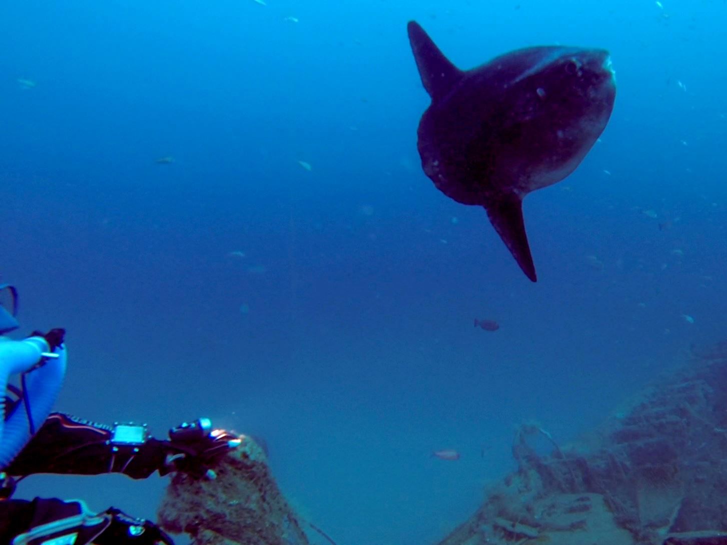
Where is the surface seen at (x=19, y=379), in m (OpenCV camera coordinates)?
(-1.78, 0.55, 2.25)

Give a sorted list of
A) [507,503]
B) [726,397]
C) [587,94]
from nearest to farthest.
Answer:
[587,94] < [507,503] < [726,397]

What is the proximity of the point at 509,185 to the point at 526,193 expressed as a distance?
26cm

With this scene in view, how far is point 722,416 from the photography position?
12.9 m

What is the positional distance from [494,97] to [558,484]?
10.5 meters

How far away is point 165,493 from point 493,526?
319 inches

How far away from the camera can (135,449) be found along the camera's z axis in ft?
9.25

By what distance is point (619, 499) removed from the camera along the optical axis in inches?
360

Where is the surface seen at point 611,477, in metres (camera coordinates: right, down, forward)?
(5.88, 4.87, 10.34)

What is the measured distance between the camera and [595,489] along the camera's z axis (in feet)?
33.4

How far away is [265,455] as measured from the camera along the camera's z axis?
3562 millimetres

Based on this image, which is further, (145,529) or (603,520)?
(603,520)

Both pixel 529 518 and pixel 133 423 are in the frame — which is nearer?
pixel 133 423

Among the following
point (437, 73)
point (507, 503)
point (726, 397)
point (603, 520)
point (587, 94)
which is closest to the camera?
point (587, 94)

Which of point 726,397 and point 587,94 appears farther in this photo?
point 726,397

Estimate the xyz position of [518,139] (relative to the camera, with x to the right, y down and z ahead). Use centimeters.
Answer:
(114, -97, 319)

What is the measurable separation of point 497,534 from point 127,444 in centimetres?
826

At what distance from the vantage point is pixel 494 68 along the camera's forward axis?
3.37m

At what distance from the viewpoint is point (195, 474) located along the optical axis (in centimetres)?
291

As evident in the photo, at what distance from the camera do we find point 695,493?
8.82 metres

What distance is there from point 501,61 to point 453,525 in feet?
64.0

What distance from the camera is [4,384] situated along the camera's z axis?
1.76 meters

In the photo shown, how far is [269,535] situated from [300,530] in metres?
0.59
